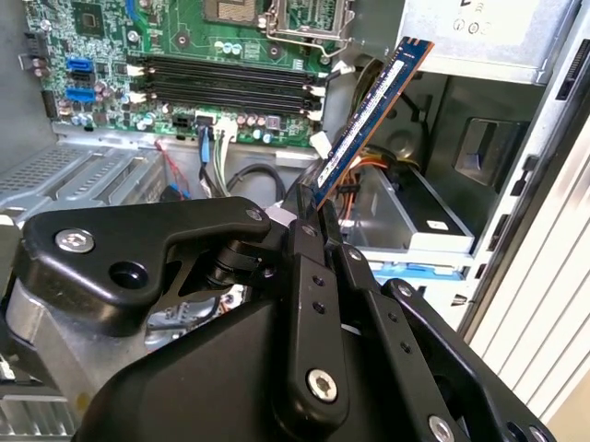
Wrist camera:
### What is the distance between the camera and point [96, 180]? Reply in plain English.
It's about 11.1 inches away.

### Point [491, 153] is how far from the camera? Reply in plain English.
8.2 inches from the camera.

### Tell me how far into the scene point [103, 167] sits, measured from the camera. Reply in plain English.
The camera is 12.0 inches from point [103, 167].

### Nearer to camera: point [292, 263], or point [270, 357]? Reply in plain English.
Going with point [270, 357].

